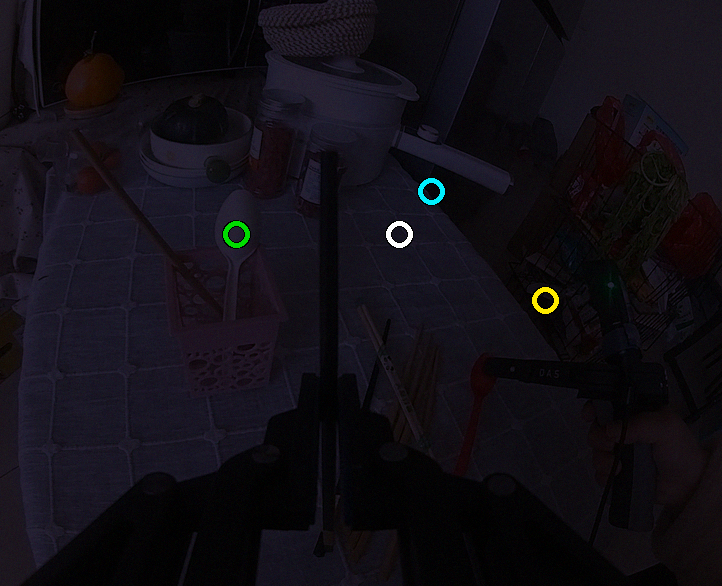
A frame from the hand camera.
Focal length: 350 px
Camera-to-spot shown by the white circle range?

approximately 19.4 inches

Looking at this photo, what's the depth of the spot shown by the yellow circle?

approximately 25.2 inches

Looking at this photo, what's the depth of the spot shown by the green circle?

approximately 9.3 inches

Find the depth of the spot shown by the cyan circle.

approximately 30.0 inches

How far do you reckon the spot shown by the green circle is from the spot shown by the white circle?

approximately 11.7 inches

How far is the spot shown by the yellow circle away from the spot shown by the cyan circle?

approximately 13.5 inches

